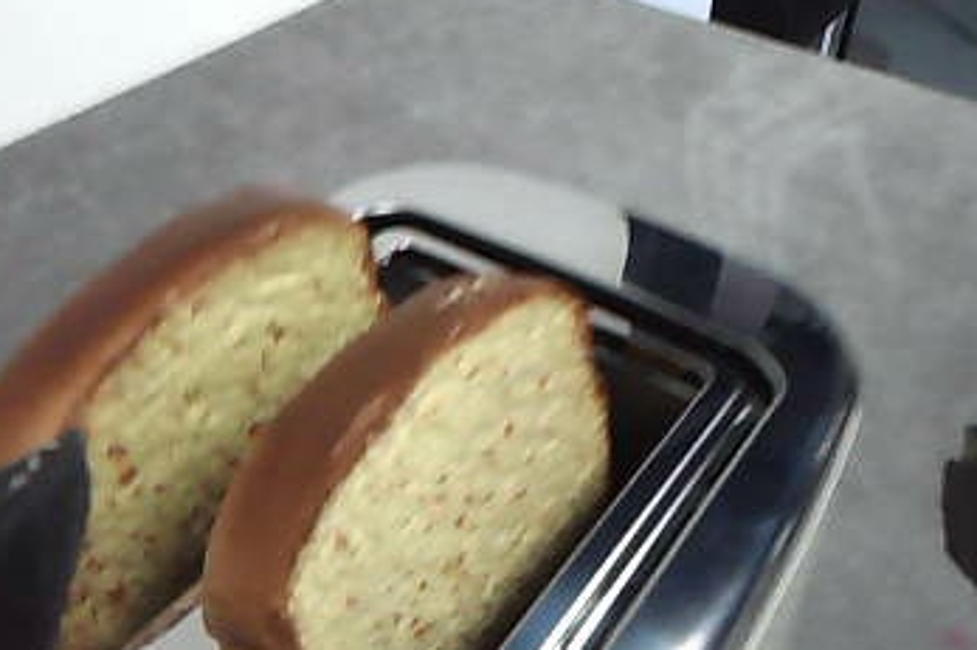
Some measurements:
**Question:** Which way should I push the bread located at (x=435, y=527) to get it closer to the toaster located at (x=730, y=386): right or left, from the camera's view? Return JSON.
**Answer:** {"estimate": "right"}

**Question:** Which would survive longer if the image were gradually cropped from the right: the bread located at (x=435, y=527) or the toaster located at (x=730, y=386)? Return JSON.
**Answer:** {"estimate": "the bread"}

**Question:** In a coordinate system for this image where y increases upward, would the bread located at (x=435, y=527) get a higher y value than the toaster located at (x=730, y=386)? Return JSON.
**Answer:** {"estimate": "no"}

